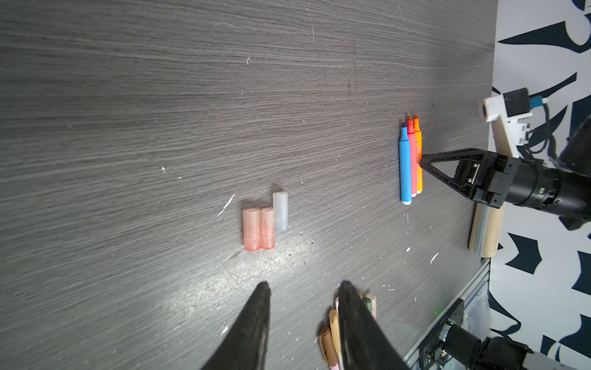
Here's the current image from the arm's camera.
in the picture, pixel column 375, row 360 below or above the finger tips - Below
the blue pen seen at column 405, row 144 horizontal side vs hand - Right
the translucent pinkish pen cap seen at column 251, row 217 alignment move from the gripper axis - 5 cm to the left; 3 cm down
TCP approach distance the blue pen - 24 cm
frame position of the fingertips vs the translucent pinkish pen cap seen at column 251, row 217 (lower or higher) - Lower
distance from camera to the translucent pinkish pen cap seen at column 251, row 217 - 19 cm
